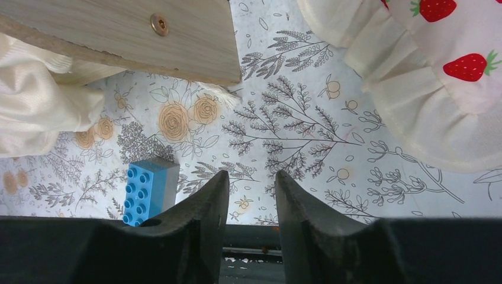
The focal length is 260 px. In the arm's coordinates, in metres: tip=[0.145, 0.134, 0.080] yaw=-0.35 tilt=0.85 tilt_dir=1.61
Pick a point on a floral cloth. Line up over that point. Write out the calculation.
Floral cloth: pixel (305, 128)
Going straight down, the gripper lands at: (289, 156)
Gap right in the image ≈ 0.014 m
Gap up in the image ≈ 0.024 m
Image right, in the arm's axes = (cos(yaw), sin(yaw)) = (cos(-0.35), sin(-0.35)) = (0.939, -0.343)
Image up, in the arm's axes = (-sin(yaw), cos(yaw)) = (0.343, 0.939)
Move = gap right * image right + gap up * image up = 0.014 * (0.939, -0.343) + 0.024 * (0.343, 0.939) = (0.021, 0.018) m
Target = tip + move = (0.145, 0.134) + (0.021, 0.018) = (0.166, 0.152) m
Distance to move = sqrt(0.021^2 + 0.018^2) = 0.028 m
Lined up before moving (within 0.02 m)? 0.028 >= 0.02, so no
